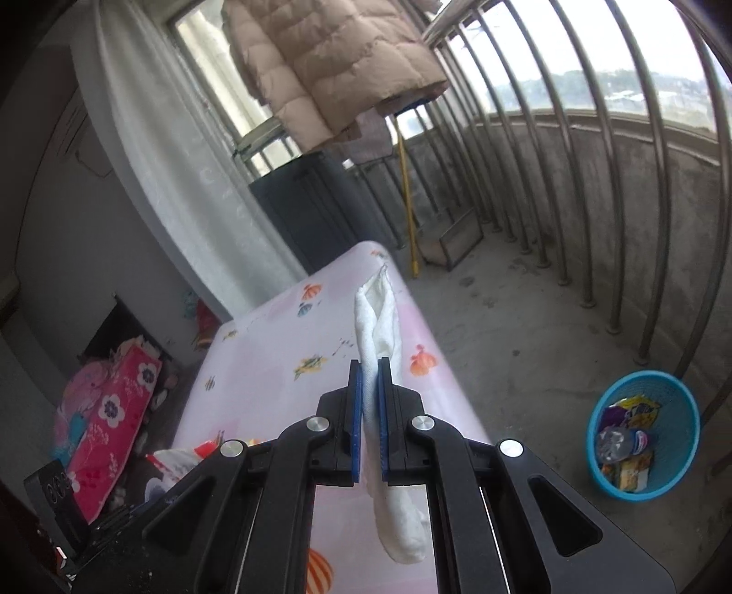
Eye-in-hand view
Q: What depth would a depth sensor at the camera report for the surface at 342,234? (Unit: mm)
A: Maybe 1047mm.
Q: Find the coat and give the pixel.
A: 339,69
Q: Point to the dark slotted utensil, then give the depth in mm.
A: I don't see any dark slotted utensil in this image.
